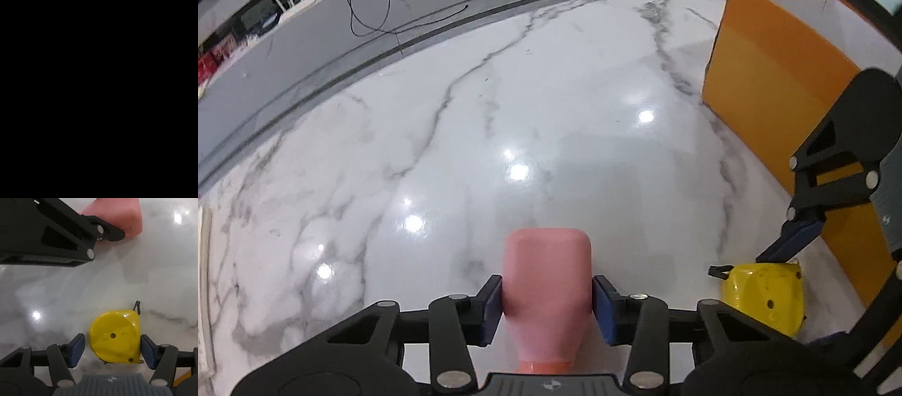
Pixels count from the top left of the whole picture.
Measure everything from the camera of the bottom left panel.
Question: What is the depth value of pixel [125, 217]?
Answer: 12.9 centimeters

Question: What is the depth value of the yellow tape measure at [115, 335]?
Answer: 12.5 centimeters

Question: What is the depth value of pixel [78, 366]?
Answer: 15.9 centimeters

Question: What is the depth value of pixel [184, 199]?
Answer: 16.3 centimeters

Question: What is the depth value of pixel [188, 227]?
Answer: 15.9 centimeters

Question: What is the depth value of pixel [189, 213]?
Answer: 16.1 centimeters

